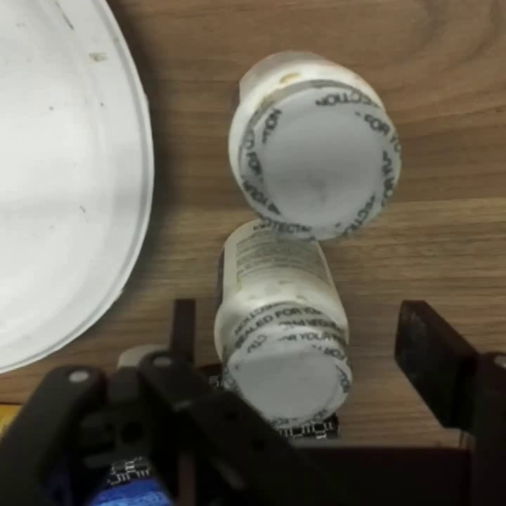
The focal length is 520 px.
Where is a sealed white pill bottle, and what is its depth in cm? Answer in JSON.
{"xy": [283, 326], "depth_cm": 15.0}
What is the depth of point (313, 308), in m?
0.160
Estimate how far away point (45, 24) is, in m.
0.191
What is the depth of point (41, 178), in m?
0.221
